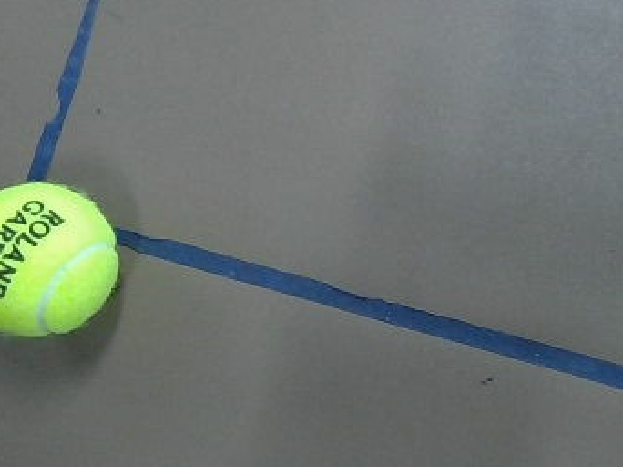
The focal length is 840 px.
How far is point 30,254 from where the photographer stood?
364 mm

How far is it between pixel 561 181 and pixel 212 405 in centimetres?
19.3

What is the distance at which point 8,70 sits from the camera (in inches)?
17.93

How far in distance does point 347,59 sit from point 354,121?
0.032 m

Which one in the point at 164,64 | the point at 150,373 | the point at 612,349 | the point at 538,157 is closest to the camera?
the point at 612,349

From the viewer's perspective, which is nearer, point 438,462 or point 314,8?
point 438,462

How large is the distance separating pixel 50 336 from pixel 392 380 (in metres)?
0.169

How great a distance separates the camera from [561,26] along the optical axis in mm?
392

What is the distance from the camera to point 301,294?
398 mm

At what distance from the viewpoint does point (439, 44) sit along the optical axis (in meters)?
0.404

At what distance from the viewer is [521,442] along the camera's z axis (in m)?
0.362

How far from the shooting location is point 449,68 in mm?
401

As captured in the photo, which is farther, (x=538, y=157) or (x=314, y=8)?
(x=314, y=8)

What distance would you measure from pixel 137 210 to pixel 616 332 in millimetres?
235

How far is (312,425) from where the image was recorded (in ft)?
1.264

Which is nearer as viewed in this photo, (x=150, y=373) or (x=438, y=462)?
(x=438, y=462)

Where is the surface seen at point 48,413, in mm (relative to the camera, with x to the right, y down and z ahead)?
(-125, 86, 416)

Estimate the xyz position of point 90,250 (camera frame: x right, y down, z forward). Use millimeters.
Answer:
(-95, 8, 376)

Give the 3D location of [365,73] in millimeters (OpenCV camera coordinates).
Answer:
(26, -77, 410)

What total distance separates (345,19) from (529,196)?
126 mm

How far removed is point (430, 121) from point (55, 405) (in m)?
0.225

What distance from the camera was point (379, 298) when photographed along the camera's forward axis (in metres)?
0.389

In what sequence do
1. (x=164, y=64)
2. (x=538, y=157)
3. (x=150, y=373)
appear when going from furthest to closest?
(x=164, y=64), (x=150, y=373), (x=538, y=157)
